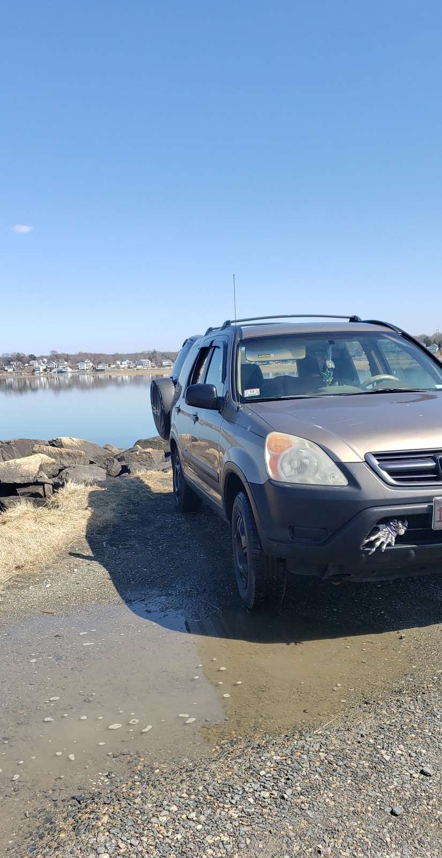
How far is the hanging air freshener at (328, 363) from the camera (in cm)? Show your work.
Edge pixels: (331, 340), (327, 386)
Real size ≈ 36.4 cm
Size in the image = √((331 - 327)² + (386 - 340)²) = 46 px
Focal length ≈ 640 px
Distance = focal length · real size / size in the image = 640 · 36.4 / 46 = 506.4 cm
